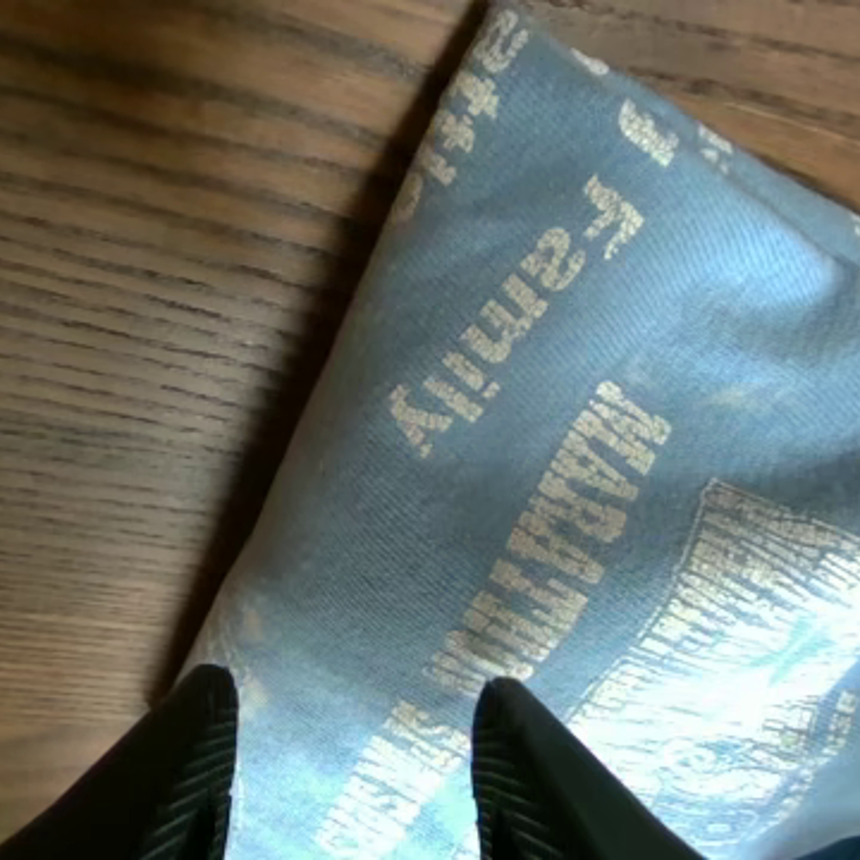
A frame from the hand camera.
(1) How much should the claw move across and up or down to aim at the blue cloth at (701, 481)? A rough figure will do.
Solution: right by 50mm and up by 16mm
